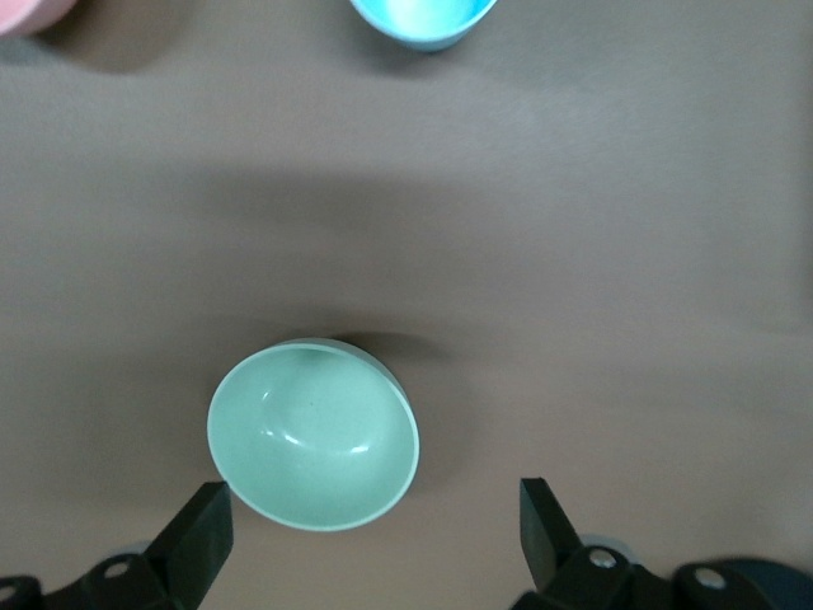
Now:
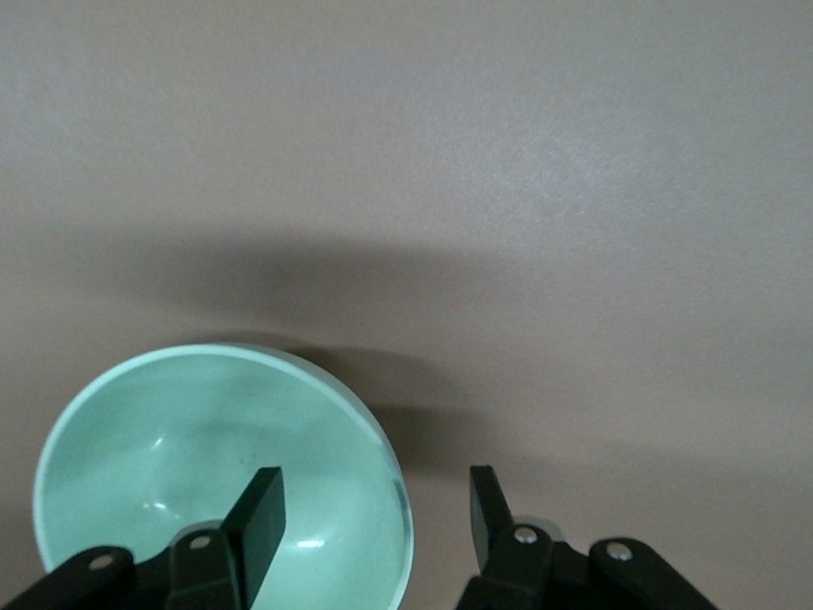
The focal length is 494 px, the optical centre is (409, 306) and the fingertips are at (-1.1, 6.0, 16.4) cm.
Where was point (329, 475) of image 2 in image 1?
[367, 410]
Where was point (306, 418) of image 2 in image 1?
[350, 376]
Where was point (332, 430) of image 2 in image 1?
[366, 382]
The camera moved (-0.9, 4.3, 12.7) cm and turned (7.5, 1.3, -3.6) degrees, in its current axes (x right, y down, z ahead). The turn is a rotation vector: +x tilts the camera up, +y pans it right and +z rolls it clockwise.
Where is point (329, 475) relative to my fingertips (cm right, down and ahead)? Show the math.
In image 1: (367, 410)
Lens distortion: small, but the shift is too small to rely on once the turn is undone
Depth ≈ 21.2 cm
Right of the camera = (x - centre x) · depth / focal length = (329 - 409) · 21.2 / 494 = -3.4 cm
Down from the camera = (y - centre y) · depth / focal length = (475 - 306) · 21.2 / 494 = 7.3 cm
From the fingertips = (right, down, depth) - fingertips = (-3.4, 7.3, 21.2) - (-1.1, 6.0, 16.4) = (-2.3, 1.3, 4.8) cm
Between the fingers? no
